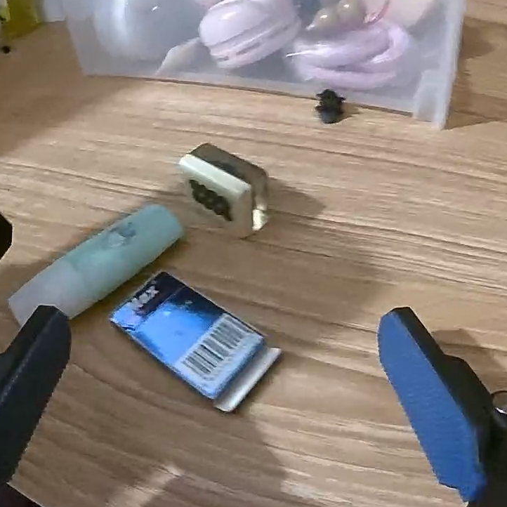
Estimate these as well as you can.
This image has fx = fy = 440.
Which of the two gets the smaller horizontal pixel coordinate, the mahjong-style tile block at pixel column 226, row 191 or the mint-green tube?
the mint-green tube
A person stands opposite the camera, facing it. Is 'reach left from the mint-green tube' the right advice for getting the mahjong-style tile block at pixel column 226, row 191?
yes
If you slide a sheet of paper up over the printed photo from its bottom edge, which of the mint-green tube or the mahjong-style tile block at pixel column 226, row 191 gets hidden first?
the mint-green tube
